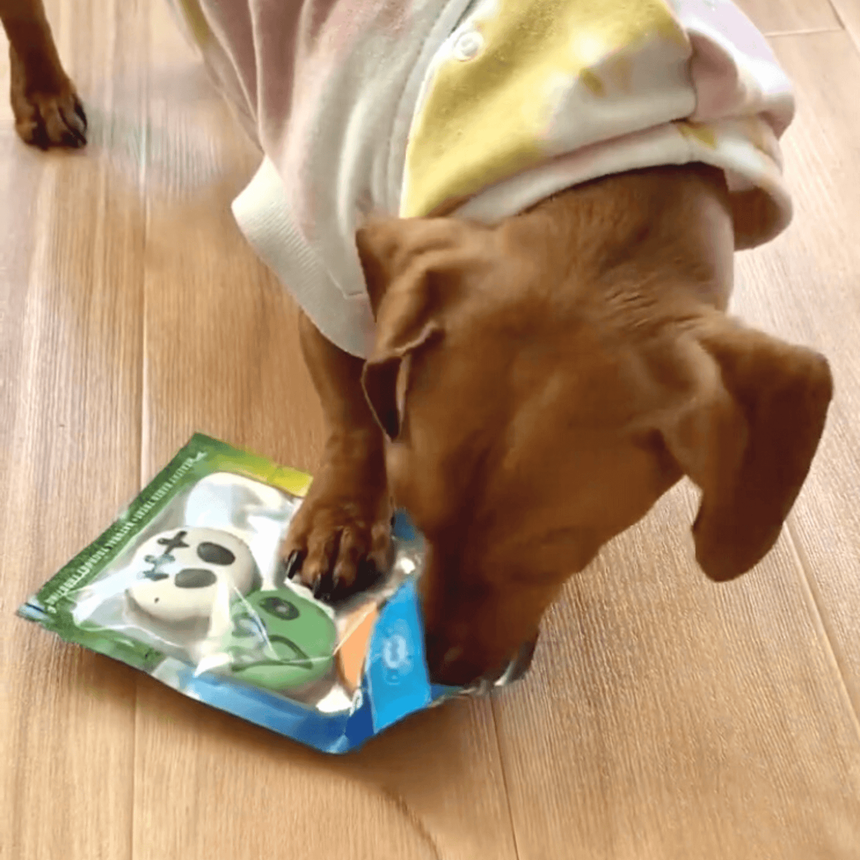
Query: How much jaw opening does the green alien cookie at x=280, y=640 require (inches)?
Result: 1.5 inches
Query: What width must the gripper clear to close on the white skull cookie at x=191, y=574 (inches)?
Result: 1.9 inches
Query: Can you tell how far the clear plastic treat package is from the camera (inches)?
Result: 25.5 inches
Query: What's the depth of the white skull cookie at x=191, y=574 in this frame (inches)?
Result: 25.6 inches
Query: how far away is the green alien cookie at x=280, y=640 from the camera in this shot
Use inches.
Result: 25.1 inches
